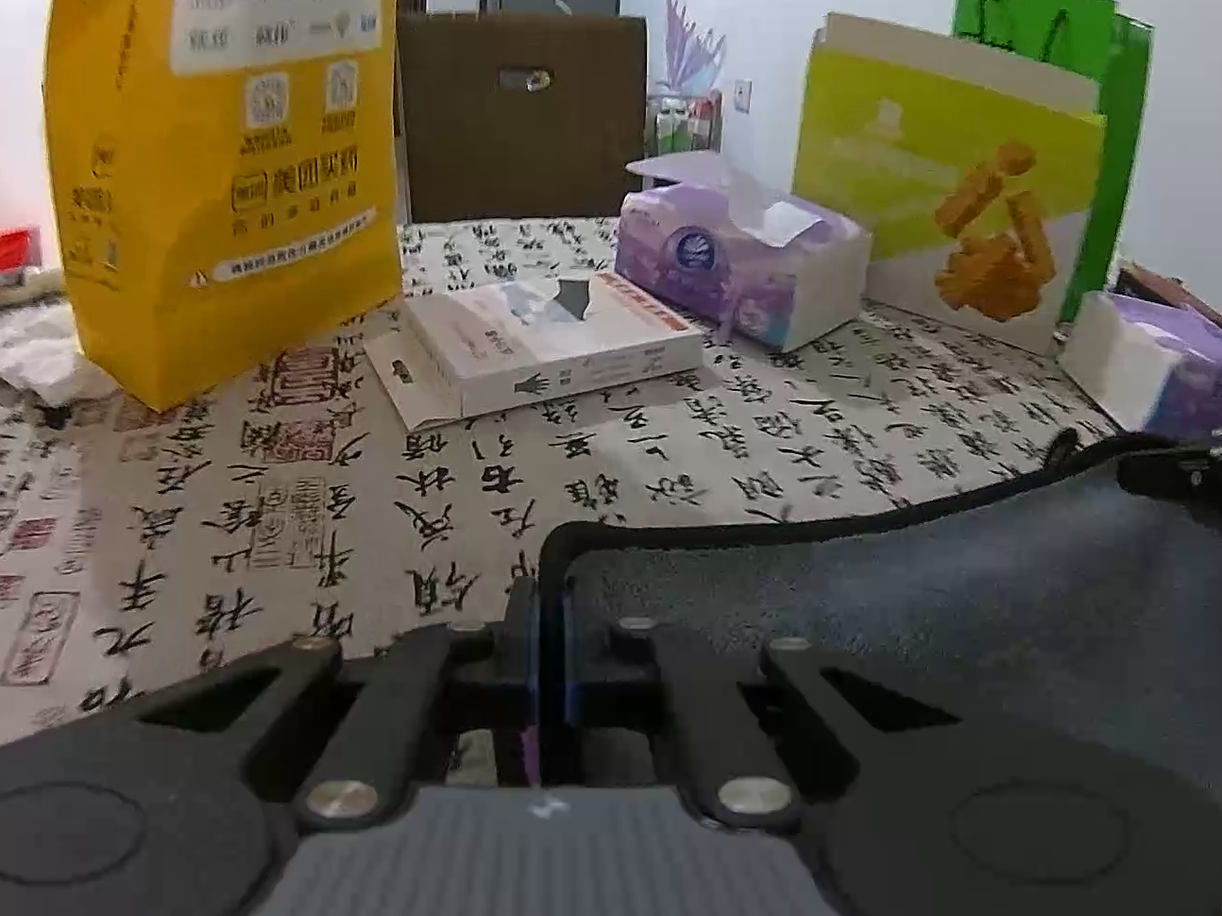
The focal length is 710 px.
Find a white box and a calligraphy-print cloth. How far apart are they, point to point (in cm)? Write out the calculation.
White box: pixel (500, 347), depth ≈ 32.1 cm
Calligraphy-print cloth: pixel (43, 576), depth ≈ 21.3 cm
Difference across the image ≈ 19.3 cm
Depth difference = 32.1 − 21.3 = 10.8 cm
Distance = √(difference across the image² + depth difference²) = √(19.3² + 10.8²) = 22.1 cm
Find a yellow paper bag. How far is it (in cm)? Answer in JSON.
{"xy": [222, 48], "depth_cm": 23.3}
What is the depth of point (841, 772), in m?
0.064
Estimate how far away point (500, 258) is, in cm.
48.5
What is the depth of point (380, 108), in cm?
33.1
